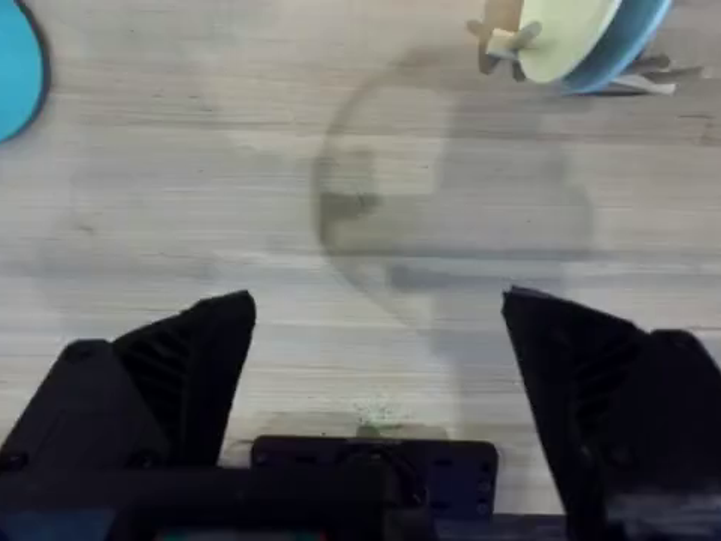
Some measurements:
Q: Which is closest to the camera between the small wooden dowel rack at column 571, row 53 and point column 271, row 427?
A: small wooden dowel rack at column 571, row 53
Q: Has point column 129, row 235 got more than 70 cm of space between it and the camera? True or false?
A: false
